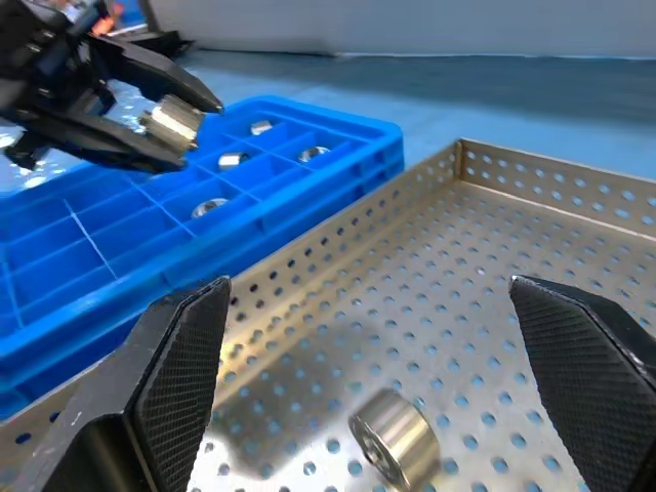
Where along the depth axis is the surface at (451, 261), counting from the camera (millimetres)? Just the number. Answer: 274
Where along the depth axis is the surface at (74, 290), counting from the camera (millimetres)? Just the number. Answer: 261
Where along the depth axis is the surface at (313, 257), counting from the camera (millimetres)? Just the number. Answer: 273
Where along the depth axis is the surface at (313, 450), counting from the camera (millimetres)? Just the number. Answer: 189
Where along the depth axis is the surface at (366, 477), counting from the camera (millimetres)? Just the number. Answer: 176
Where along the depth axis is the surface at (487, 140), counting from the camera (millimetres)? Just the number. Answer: 402
